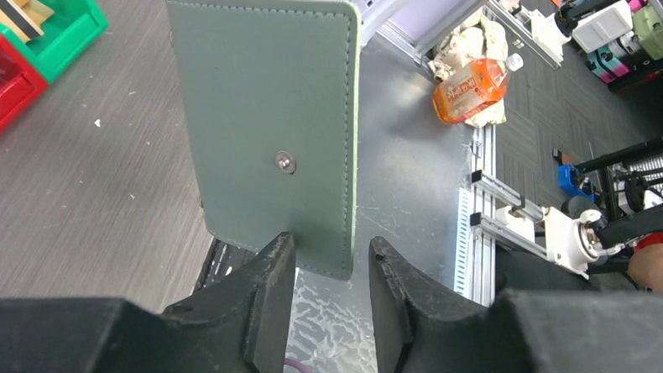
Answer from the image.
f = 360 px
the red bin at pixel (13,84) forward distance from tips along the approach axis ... 10.3 in
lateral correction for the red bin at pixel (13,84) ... left
